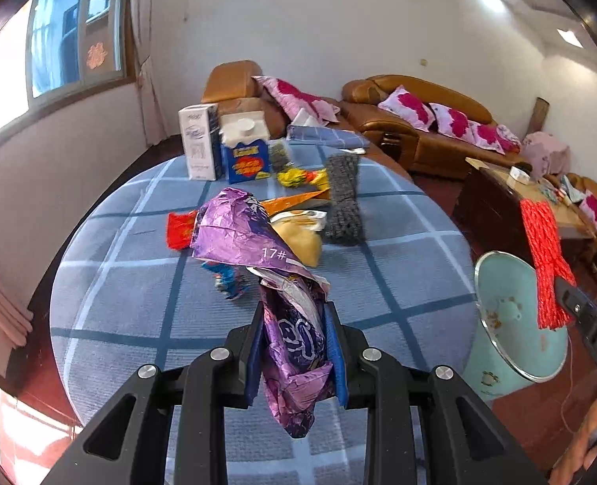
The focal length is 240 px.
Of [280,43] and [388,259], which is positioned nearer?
[388,259]

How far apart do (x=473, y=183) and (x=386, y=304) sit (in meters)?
1.497

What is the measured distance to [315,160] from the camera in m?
0.453

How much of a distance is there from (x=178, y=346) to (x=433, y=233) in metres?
0.323

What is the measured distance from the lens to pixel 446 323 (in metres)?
0.191

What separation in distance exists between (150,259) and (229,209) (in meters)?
0.186

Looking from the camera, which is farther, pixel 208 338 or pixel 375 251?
pixel 375 251

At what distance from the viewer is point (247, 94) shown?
111.5cm

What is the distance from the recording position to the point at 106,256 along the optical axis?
0.795 feet

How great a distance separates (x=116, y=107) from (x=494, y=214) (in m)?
2.824

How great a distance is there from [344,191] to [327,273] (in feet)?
0.336

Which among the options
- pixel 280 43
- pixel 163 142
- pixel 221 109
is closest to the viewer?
pixel 221 109

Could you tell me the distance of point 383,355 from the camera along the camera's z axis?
7.3 cm

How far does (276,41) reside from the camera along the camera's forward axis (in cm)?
180.4

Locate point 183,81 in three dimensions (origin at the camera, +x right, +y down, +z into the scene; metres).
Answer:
(-1.176, -1.675, 1.893)

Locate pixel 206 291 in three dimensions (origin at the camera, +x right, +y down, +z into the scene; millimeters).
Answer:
(-91, 48, 225)

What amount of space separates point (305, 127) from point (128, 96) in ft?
5.727

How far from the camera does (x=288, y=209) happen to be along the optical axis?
31.0cm

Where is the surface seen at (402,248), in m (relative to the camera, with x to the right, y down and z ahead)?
(0.125, 0.007, 0.275)

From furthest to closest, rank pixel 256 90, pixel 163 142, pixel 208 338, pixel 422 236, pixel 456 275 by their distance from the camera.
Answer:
pixel 163 142 > pixel 256 90 > pixel 422 236 > pixel 456 275 > pixel 208 338

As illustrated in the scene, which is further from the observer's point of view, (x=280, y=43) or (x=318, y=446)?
(x=280, y=43)

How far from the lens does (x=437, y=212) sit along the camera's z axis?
0.333m

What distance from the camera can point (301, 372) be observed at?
8.8cm
